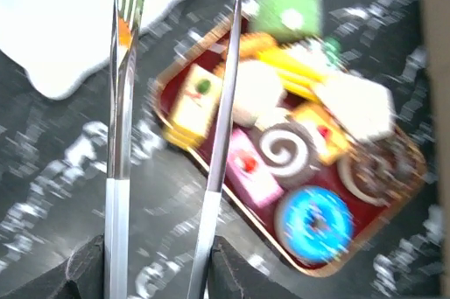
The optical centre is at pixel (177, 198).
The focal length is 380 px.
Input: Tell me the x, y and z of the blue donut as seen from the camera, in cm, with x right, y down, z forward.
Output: [12.4, 2.8, 34.3]
